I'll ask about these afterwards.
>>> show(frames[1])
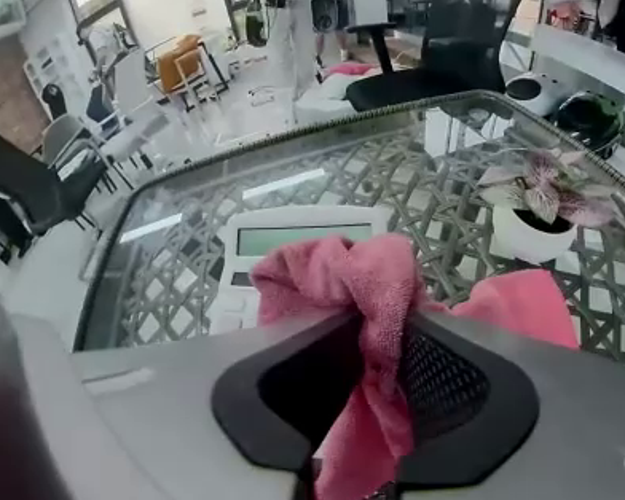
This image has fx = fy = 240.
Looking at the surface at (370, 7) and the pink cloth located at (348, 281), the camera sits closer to the pink cloth located at (348, 281).
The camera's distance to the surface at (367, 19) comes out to 2429 millimetres.
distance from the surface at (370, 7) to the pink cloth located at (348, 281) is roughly 4139 millimetres
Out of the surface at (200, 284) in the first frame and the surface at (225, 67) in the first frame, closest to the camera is the surface at (200, 284) in the first frame.
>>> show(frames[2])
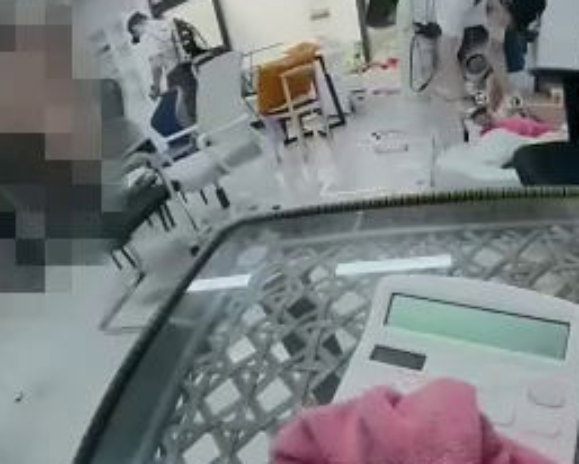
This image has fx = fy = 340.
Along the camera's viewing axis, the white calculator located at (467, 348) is 138 millimetres out.
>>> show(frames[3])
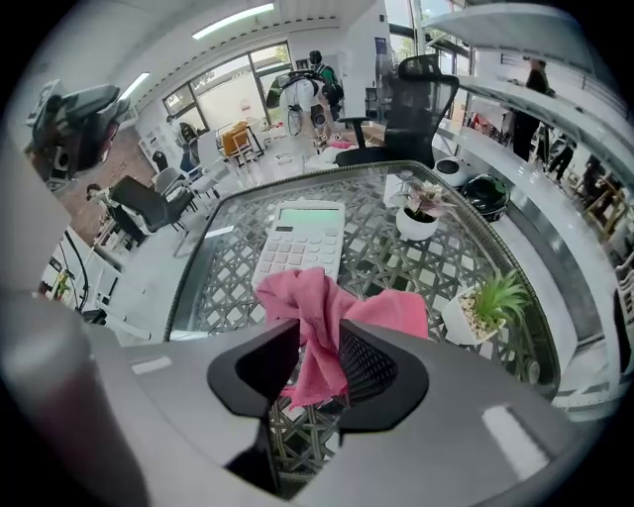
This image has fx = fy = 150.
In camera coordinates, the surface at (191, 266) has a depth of 263 millimetres.
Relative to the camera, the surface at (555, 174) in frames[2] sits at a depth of 719 millimetres.
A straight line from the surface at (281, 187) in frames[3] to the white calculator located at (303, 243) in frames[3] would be 254 millimetres long.
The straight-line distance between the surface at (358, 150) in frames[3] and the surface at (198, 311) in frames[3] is 1268 millimetres.
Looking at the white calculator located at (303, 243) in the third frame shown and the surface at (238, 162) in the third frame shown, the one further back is the surface at (238, 162) in the third frame shown.
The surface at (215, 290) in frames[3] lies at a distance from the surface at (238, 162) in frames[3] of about 3334 millimetres.
